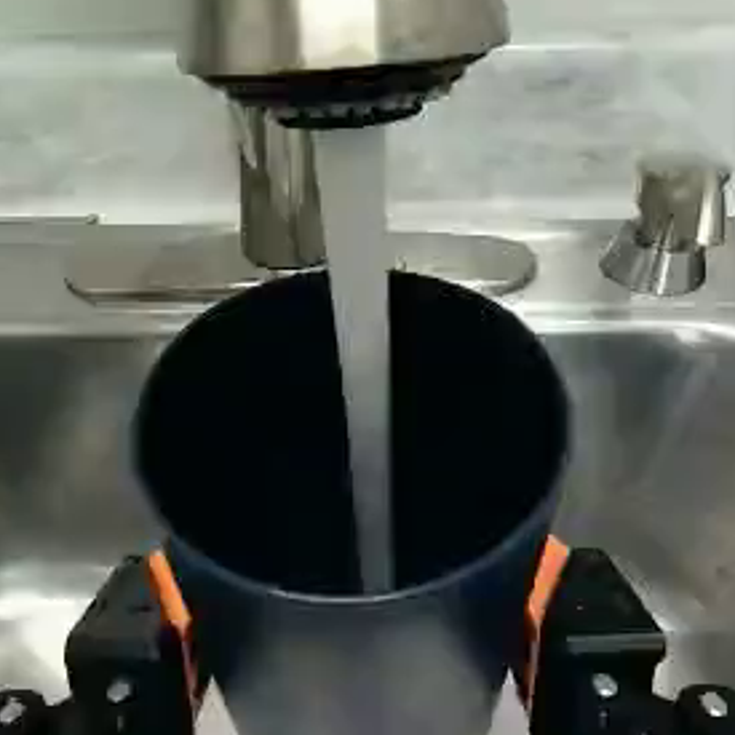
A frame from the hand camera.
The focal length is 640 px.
In real life, the faucet at pixel x=656, y=252 is about 0.07 meters long.
Relative to the camera, the faucet at pixel x=656, y=252 sits at a depth of 0.33 meters.
To grasp the faucet at pixel x=656, y=252, the gripper must open about 0.04 meters.
